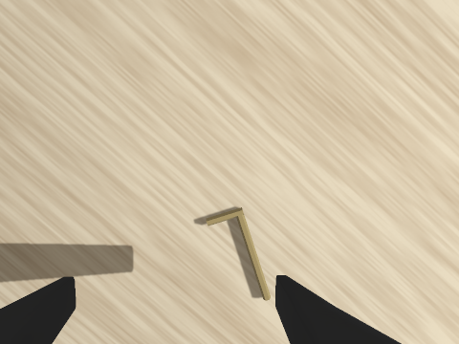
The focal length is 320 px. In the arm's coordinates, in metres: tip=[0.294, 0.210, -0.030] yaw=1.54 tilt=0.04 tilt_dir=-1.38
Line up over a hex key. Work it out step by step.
Hex key: at (248, 243)
Going straight down, the gripper lands at: (184, 254)
Offset right in the image ≈ 0.029 m
Offset up in the image ≈ 0.007 m
Image right, in the arm's axes = (cos(yaw), sin(yaw)) = (cos(1.54), sin(1.54)) = (0.031, 1.000)
Image up, in the arm's axes = (-sin(yaw), cos(yaw)) = (-1.000, 0.031)
Move = offset right × image right + offset up × image up = 0.029 × (0.031, 1.000) + 0.007 × (-1.000, 0.031) = (-0.006, 0.029) m
Target = tip + move = (0.294, 0.210) + (-0.006, 0.029) = (0.288, 0.239) m
Length of the move = √((-0.006)² + 0.029²) = 0.030 m
Lined up to begin with (within 0.02 m)? 0.030 ≥ 0.02, so no
